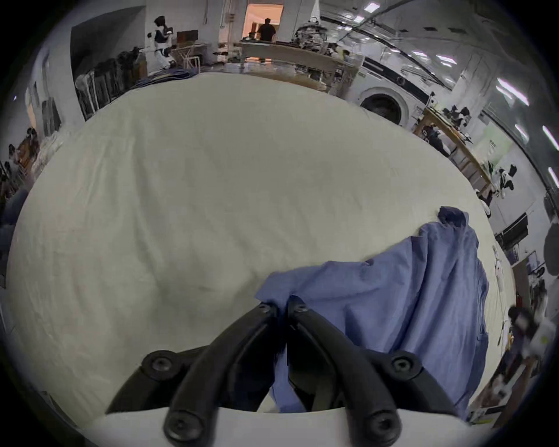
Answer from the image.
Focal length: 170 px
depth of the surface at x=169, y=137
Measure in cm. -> Approx. 21.2 cm
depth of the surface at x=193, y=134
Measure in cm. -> Approx. 22.3 cm
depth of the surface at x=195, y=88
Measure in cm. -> Approx. 34.0 cm
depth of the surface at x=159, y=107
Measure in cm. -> Approx. 26.3 cm
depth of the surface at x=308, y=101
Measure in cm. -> Approx. 40.1 cm
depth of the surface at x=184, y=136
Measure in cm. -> Approx. 21.8 cm
